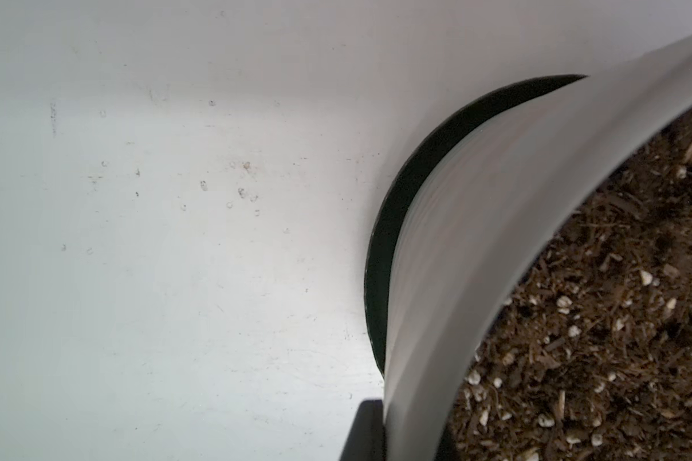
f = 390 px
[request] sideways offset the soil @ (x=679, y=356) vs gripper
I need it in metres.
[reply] 0.120 m to the right
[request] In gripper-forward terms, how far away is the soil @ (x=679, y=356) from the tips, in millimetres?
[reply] 59 mm
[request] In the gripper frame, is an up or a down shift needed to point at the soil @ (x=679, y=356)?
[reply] down
